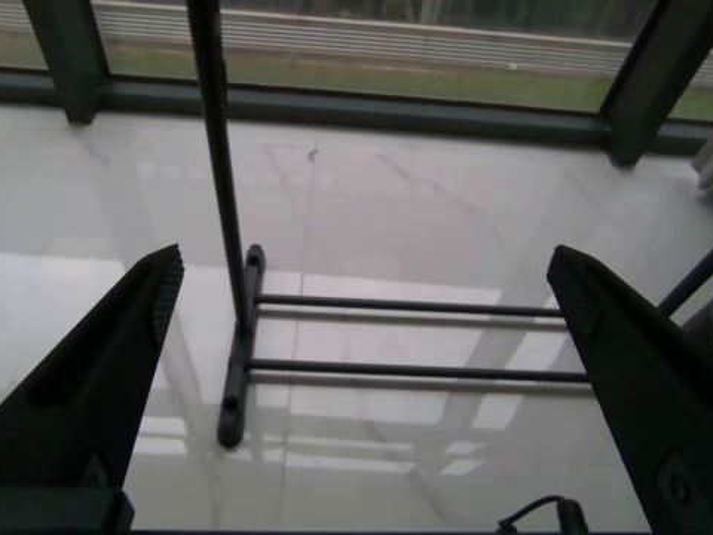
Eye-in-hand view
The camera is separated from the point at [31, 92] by 1.3 meters.
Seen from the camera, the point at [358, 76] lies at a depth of 1.4 meters.
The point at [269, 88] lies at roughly 1.4 meters from the camera.
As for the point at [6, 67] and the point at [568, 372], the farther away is the point at [6, 67].
